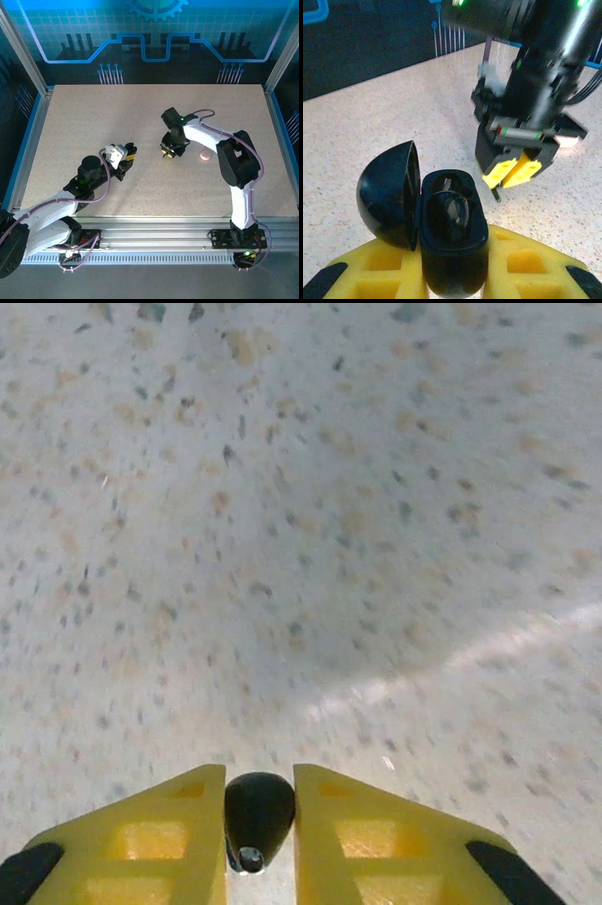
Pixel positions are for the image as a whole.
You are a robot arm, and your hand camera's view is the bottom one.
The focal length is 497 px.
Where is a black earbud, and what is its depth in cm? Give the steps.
Pixel: (261, 802)
Endpoints: (260, 772), (260, 872)
Size in pixels = 872 - 772 = 100 px
Actual size: about 1.6 cm
Distance = focal length * actual size / size in pixels = 497 * 1.6 / 100 = 8.0 cm
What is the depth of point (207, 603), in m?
0.104
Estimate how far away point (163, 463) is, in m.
0.092
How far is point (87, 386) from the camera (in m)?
0.088
